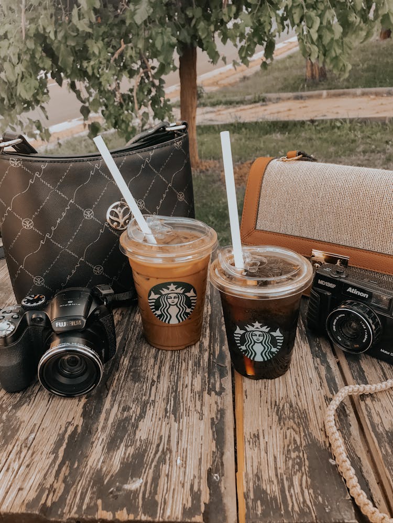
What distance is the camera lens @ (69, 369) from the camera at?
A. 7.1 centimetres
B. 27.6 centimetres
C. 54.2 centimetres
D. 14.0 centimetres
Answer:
C
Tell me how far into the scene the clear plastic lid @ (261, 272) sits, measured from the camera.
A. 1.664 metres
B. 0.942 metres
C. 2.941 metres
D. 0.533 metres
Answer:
D
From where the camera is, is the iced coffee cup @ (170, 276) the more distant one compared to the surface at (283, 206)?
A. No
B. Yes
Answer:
A
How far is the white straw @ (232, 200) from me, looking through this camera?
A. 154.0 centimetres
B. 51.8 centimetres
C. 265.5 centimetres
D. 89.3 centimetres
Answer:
B
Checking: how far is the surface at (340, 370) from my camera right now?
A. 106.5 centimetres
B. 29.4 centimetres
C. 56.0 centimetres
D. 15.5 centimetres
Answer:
C
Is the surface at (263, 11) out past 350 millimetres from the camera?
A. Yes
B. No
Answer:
A
